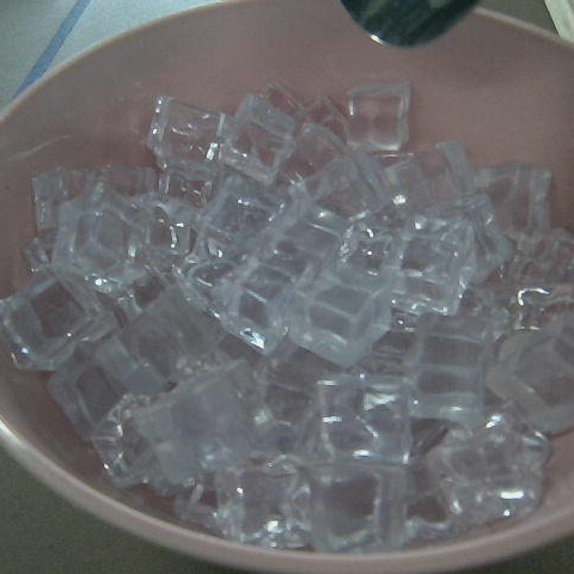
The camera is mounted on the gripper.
### Before I do anything, I need to know how wide the ice at pixel [378, 107] is. Tell me briefly.
Probably around 2.3 cm.

### Compare the scoop with the ice at pixel [378, 107]: which one is closer to the camera? Tell me briefly.
Going with the scoop.

